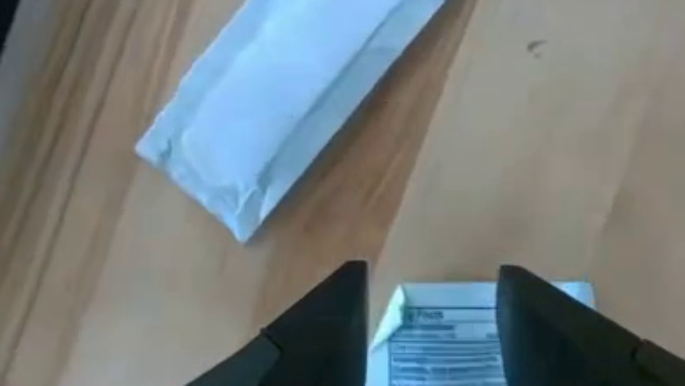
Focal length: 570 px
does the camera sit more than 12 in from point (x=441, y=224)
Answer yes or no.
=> No
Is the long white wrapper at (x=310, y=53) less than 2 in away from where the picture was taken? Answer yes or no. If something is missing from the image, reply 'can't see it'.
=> No
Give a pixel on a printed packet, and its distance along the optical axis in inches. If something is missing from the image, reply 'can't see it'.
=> (x=439, y=334), 4.8 in
